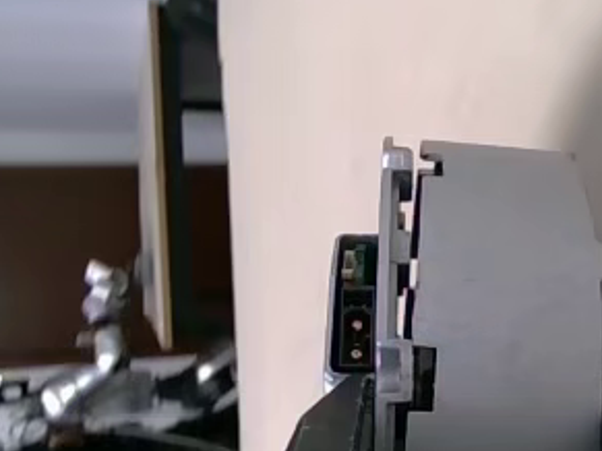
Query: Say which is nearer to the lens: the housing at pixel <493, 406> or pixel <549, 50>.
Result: housing at pixel <493, 406>
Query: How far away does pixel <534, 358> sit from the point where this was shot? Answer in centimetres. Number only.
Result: 8.6
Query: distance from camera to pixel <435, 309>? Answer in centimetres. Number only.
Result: 9.0
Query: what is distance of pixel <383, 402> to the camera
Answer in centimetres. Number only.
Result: 8.7
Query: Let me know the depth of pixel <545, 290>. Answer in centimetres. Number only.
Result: 8.9
